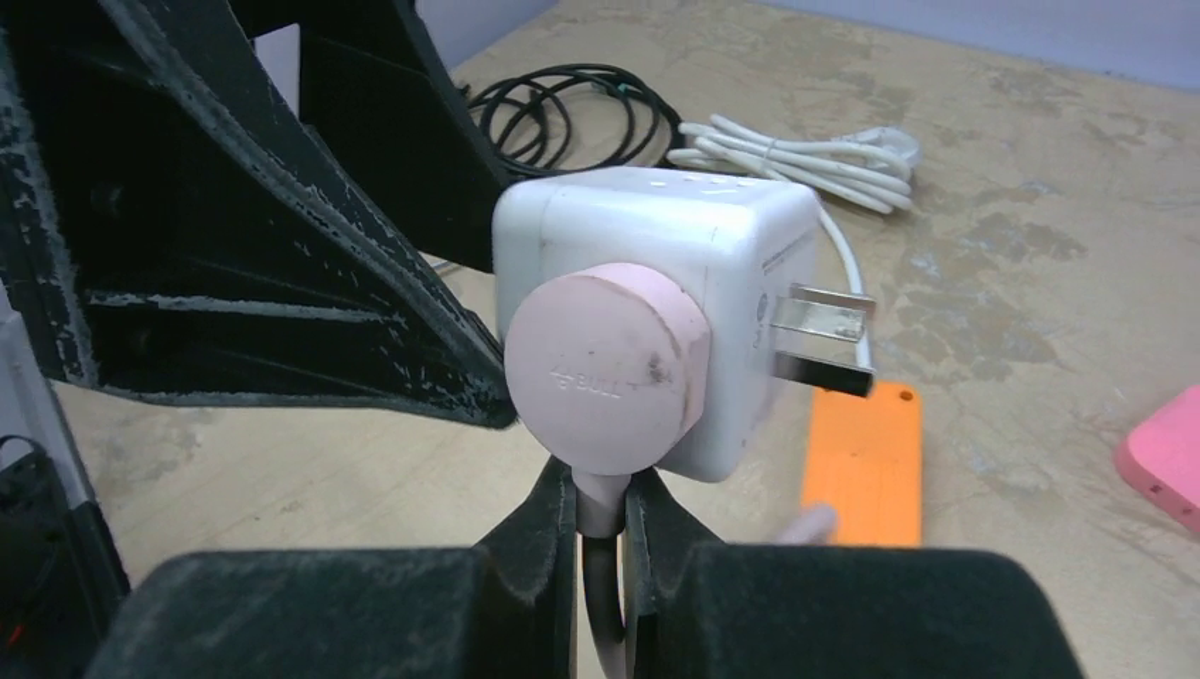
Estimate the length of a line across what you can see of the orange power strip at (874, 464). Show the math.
Real span ≈ 4.9 cm
Edge pixels: (807, 464), (921, 464)
Span in the image = 921 - 807 = 114 px
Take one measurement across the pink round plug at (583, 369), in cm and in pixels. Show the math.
Real span ≈ 3.5 cm
Edge pixels: (505, 369), (706, 369)
Span in the image = 706 - 505 = 201 px
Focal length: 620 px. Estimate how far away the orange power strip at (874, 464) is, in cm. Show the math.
Depth = focal length * real span / span in the image = 620 * 4.9 / 114 = 26.6 cm
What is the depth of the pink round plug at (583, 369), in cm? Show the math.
Depth = focal length * real span / span in the image = 620 * 3.5 / 201 = 10.8 cm
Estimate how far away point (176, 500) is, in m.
0.38
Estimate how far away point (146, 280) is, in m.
0.11
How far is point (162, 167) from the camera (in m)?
0.10
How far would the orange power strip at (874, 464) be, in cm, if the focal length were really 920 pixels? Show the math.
Depth = focal length * real span / span in the image = 920 * 4.9 / 114 = 39.5 cm
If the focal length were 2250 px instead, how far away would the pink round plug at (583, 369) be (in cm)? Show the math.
Depth = focal length * real span / span in the image = 2250 * 3.5 / 201 = 39.2 cm
